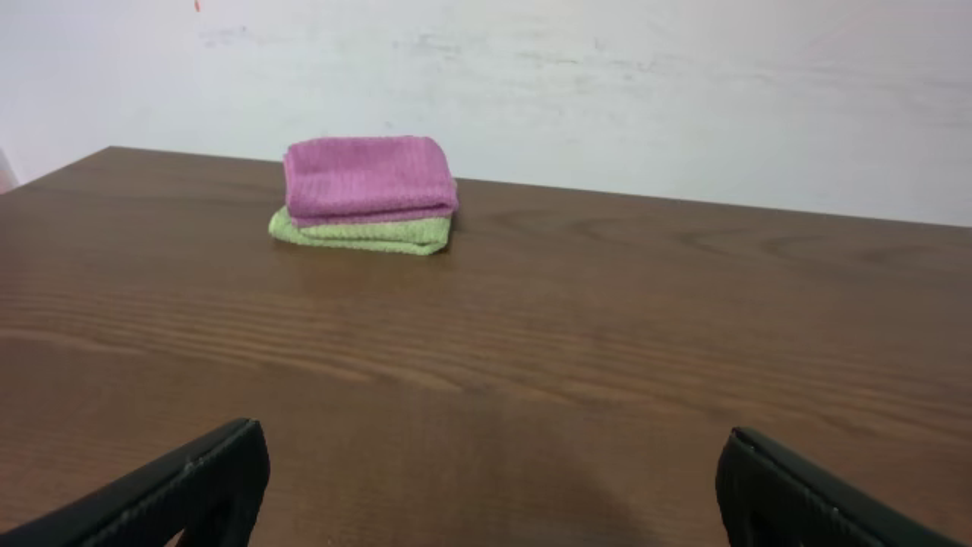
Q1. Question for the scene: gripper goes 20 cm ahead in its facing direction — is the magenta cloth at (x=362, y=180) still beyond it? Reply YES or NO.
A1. YES

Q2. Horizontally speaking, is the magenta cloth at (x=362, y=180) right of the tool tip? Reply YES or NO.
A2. NO

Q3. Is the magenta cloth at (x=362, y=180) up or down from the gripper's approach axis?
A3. down

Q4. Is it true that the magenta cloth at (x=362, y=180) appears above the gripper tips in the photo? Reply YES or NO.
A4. YES

